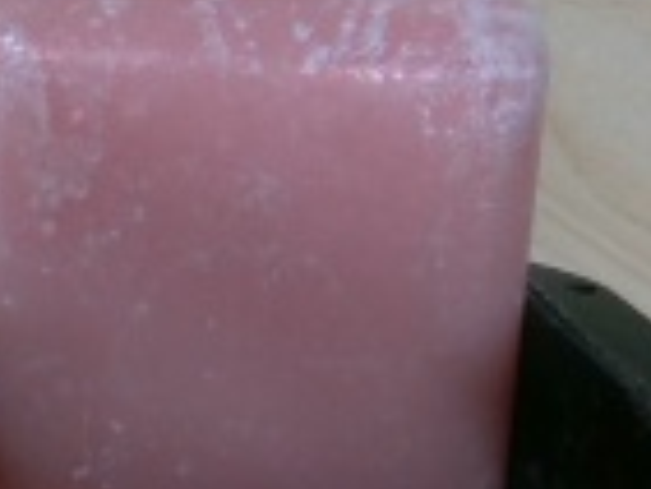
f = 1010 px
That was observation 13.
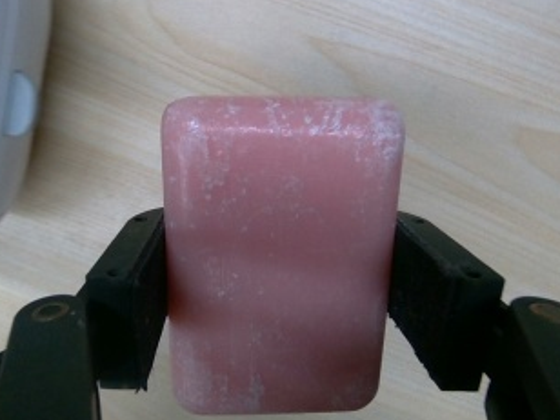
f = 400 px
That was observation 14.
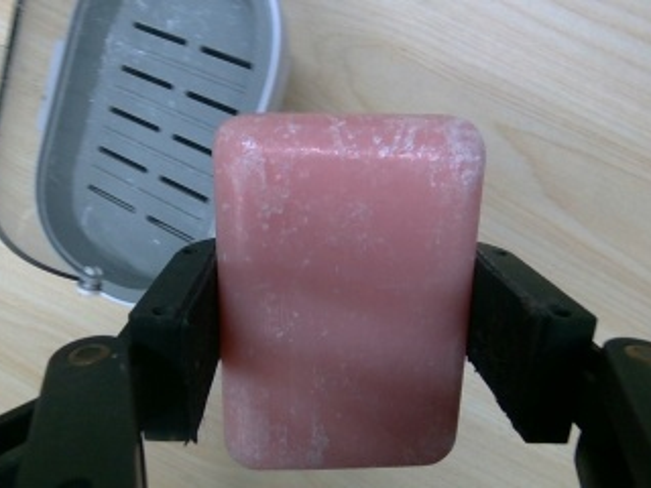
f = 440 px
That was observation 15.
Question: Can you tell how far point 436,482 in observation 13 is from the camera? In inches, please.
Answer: approx. 3.3 inches

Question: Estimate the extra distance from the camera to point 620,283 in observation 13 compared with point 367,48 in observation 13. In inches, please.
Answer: approx. 4.7 inches

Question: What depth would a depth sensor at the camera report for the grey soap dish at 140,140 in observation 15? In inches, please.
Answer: approx. 6.6 inches

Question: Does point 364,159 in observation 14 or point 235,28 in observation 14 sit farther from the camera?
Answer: point 235,28 in observation 14

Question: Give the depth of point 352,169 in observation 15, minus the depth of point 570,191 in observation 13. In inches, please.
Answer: -4.6 inches

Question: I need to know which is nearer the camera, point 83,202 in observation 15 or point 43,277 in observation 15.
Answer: point 83,202 in observation 15

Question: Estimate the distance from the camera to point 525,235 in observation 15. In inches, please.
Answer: approx. 7.8 inches

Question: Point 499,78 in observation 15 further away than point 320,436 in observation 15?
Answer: yes

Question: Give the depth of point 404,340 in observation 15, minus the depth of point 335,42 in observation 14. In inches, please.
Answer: -2.9 inches

